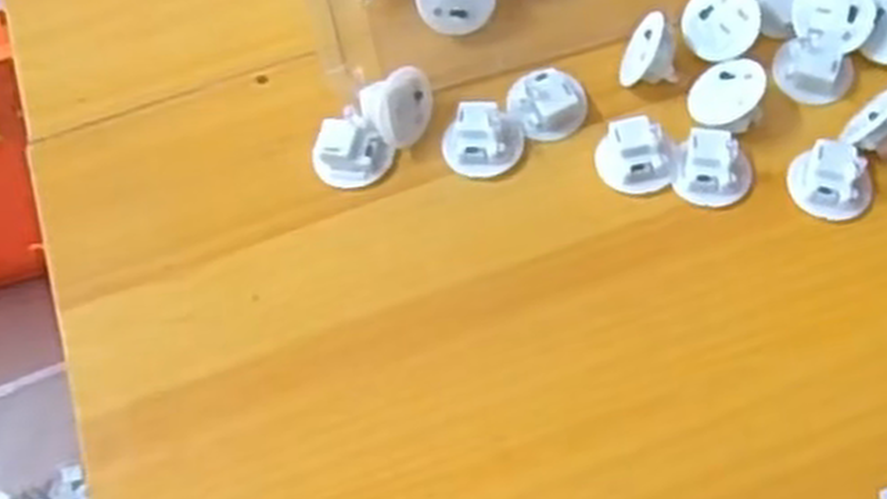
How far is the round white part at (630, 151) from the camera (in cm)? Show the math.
Edge pixels: (593, 155), (676, 156)
Physical size ≈ 3.3 cm
Size in pixels = √((676 - 593)² + (156 - 155)²) = 83 px
Focal length ≈ 1100 px
Distance = focal length · physical size / size in pixels = 1100 · 3.3 / 83 = 43.7 cm
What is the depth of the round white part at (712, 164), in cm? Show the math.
Edge pixels: (673, 178), (754, 178)
Physical size ≈ 3.2 cm
Size in pixels = 754 - 673 = 81 px
Distance = focal length · physical size / size in pixels = 1100 · 3.2 / 81 = 43.5 cm
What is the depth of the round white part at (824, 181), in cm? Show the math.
Edge pixels: (786, 181), (873, 181)
Physical size ≈ 3.4 cm
Size in pixels = 873 - 786 = 87 px
Distance = focal length · physical size / size in pixels = 1100 · 3.4 / 87 = 43.0 cm
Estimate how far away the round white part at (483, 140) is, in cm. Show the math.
Edge pixels: (441, 140), (526, 140)
Physical size ≈ 3.4 cm
Size in pixels = 526 - 441 = 85 px
Distance = focal length · physical size / size in pixels = 1100 · 3.4 / 85 = 44.0 cm
